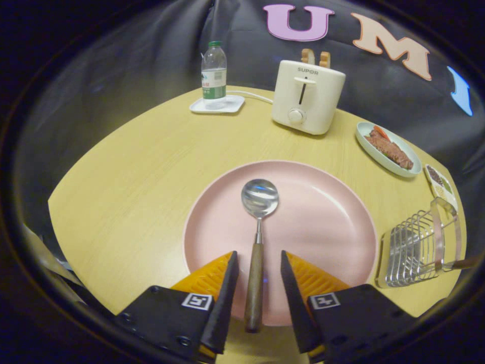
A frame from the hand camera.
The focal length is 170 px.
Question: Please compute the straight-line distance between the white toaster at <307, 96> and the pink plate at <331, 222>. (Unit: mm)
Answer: 245

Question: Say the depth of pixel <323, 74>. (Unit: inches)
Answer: 7.6

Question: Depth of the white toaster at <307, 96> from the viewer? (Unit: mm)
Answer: 242

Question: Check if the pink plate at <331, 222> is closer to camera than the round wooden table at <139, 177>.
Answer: yes

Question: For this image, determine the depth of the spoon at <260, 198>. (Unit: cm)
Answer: 19.0

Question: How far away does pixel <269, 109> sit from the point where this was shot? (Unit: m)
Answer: 0.397

